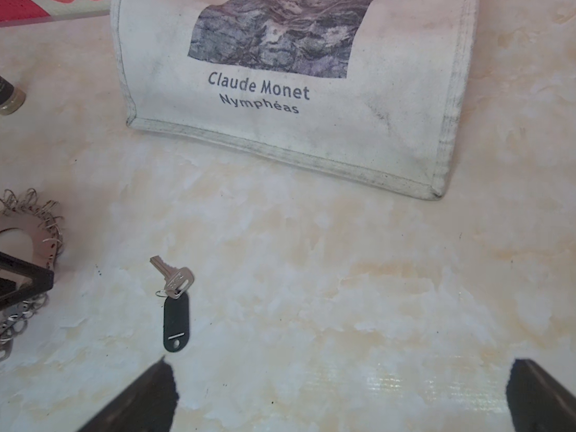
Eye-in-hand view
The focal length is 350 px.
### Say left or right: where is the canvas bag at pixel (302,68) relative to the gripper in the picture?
left

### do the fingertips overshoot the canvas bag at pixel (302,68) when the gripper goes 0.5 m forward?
yes

